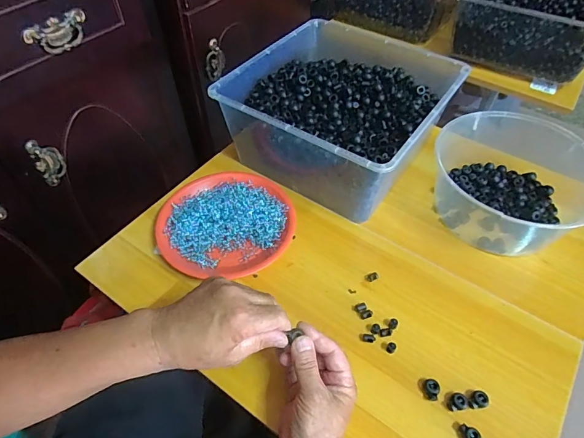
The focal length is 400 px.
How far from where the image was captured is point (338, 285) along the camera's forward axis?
21.08 inches

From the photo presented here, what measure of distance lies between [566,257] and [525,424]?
0.860ft

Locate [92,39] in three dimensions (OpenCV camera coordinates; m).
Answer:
(-0.306, -0.274, 0.604)

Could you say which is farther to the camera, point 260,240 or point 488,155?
point 488,155

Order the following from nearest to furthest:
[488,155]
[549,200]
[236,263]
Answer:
[236,263] < [549,200] < [488,155]

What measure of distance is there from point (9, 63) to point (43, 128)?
10.7cm

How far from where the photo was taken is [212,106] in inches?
31.28

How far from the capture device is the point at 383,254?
569 millimetres

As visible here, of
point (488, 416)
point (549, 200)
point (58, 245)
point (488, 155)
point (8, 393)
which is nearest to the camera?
point (8, 393)

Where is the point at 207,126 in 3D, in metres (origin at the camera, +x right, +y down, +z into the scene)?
(-0.175, -0.190, 0.813)

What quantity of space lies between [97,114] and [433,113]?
0.558 metres

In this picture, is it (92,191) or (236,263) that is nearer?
(236,263)

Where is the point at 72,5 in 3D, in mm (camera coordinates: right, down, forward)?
(-309, -301, 558)

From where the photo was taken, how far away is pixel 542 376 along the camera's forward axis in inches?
18.15

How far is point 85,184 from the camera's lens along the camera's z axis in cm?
76.5

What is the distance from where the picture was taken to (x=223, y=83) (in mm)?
610

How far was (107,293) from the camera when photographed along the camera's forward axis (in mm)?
534

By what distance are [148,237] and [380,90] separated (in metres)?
0.438

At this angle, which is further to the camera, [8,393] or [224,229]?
[224,229]

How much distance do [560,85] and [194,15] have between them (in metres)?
0.782

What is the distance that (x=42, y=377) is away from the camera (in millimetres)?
343

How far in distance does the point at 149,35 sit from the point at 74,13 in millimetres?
134

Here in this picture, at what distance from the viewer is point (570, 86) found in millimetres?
850
